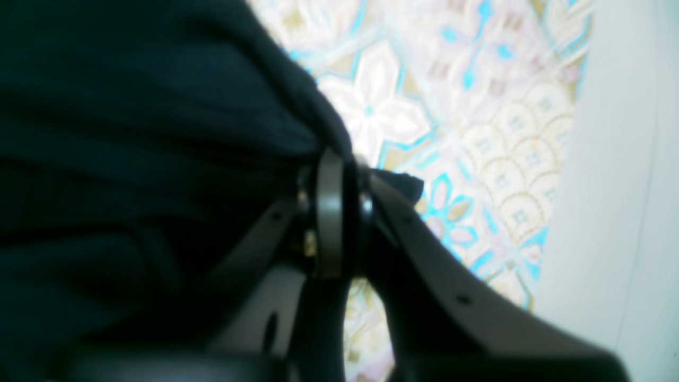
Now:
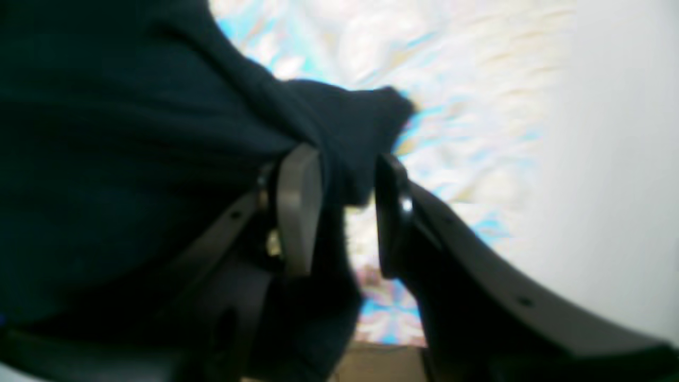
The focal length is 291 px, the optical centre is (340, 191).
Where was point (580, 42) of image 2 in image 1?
[596, 139]
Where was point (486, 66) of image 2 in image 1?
[495, 165]
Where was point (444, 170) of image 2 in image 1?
hidden
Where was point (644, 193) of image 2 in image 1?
[663, 296]
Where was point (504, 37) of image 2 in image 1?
[515, 134]
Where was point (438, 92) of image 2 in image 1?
[443, 192]
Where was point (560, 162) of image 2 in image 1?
[573, 265]
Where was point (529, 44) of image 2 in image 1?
[542, 141]
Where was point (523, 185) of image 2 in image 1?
[532, 290]
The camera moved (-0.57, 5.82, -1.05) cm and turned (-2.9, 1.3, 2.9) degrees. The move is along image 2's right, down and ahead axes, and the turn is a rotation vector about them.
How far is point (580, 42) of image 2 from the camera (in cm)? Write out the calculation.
Same point in image 1: (596, 139)
Lens distortion: small
With the camera's turn undone = (596, 139) rotated by (2.9, -1.3, -2.9) degrees = (584, 112)
Shift in y = 112 - 42 = 70 px
Pixels from centre = 112 - 191 = -79 px
Depth = (focal length * move down - pixels from centre * move ahead) / shift = (291 * 5.82 - (-79) * (-1.05)) / 70 = (1693.62 - 82.95) / 70 = 1610.67 / 70 = 23.0 cm
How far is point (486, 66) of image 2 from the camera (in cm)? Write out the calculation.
Same point in image 1: (495, 165)
Lens distortion: small
With the camera's turn undone = (495, 165) rotated by (2.9, -1.3, -2.9) degrees = (486, 143)
Shift in y = 143 - 66 = 77 px
Pixels from centre = 143 - 191 = -48 px
Depth = (focal length * move down - pixels from centre * move ahead) / shift = (291 * 5.82 - (-48) * (-1.05)) / 77 = (1693.62 - 50.4) / 77 = 1643.22 / 77 = 21.3 cm
